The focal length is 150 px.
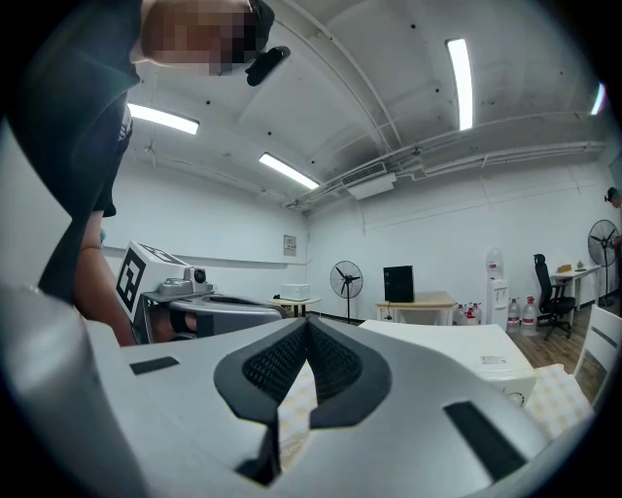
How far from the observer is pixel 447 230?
6.832 ft

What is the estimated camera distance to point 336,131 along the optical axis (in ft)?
6.754

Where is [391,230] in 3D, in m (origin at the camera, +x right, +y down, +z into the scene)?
(1.667, -0.364, 2.826)

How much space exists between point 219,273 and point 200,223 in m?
1.051

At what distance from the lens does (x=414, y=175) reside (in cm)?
220.2

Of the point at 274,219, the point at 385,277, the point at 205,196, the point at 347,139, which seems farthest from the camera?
the point at 274,219

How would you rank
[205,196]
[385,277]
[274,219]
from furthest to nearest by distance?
[274,219]
[205,196]
[385,277]

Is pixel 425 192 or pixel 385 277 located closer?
pixel 385 277

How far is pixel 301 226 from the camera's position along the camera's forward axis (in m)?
4.271

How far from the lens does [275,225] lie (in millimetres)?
3646

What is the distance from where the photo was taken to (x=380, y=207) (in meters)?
3.018

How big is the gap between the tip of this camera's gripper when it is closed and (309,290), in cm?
242.9

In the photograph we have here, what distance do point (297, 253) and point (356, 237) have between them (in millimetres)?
1625

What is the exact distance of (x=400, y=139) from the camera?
2.114 meters

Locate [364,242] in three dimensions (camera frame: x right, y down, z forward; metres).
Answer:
(1.214, -0.110, 3.189)

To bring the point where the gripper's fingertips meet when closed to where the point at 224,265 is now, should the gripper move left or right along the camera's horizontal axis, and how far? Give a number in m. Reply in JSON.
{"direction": "left", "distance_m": 1.737}

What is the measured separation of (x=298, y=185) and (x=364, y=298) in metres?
3.016

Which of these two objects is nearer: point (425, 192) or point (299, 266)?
point (425, 192)

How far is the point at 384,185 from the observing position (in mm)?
2568

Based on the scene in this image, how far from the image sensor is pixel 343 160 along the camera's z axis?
2.706 meters

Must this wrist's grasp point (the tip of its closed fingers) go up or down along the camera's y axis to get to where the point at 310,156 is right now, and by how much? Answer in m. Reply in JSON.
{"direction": "up", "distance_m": 1.815}

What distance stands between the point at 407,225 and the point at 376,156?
1525mm

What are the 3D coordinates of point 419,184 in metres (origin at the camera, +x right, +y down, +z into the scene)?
(2.201, -1.283, 2.460)

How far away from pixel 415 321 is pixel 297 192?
3.909 m

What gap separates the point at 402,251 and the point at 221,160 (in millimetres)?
3950

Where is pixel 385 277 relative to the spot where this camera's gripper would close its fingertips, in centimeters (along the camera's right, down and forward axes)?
(103.2, 36.1, 177.4)
